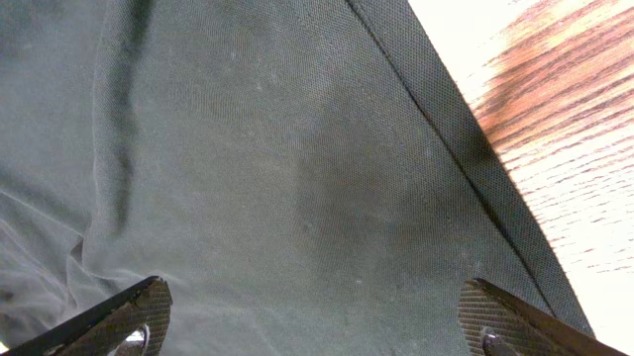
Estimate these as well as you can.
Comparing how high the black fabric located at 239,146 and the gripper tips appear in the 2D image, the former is higher.
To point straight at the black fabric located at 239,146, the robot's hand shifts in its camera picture up.
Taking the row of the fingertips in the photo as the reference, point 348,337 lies below it.
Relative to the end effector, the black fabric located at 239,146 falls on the left.
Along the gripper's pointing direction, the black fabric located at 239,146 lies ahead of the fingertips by 0.086 m.
